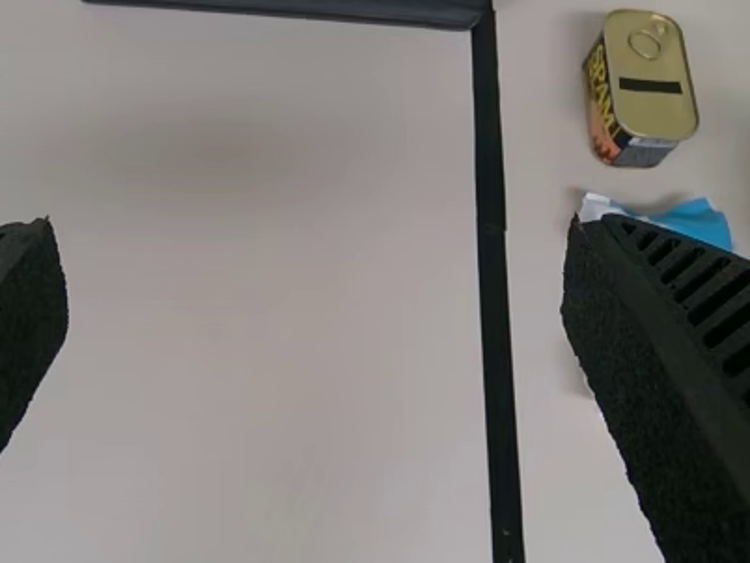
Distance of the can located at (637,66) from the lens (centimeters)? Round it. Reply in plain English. The depth of the can located at (637,66) is 48 cm.
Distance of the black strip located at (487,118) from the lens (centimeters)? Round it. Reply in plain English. The depth of the black strip located at (487,118) is 51 cm.
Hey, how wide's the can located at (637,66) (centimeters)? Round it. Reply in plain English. The physical width of the can located at (637,66) comes out to 7 cm.
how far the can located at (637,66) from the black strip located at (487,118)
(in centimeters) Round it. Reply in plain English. The real-world distance between the can located at (637,66) and the black strip located at (487,118) is approximately 10 cm.
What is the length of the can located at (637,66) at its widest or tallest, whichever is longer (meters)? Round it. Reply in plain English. At full length, the can located at (637,66) measures close to 0.11 m.
